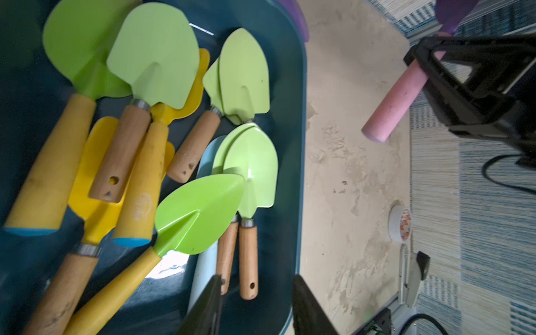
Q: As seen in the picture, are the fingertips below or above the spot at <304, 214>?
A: Below
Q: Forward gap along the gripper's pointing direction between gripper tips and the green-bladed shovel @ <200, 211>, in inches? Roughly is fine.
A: Around 4in
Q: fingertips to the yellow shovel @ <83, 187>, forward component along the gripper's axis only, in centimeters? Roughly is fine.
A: Around 7cm
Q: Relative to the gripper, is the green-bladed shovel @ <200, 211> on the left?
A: Yes
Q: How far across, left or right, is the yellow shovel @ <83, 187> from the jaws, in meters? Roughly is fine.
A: 0.15m to the left
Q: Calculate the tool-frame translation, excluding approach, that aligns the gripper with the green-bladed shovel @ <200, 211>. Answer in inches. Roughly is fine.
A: 3in to the left, then 2in down
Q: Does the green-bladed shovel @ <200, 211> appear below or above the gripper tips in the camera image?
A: Above
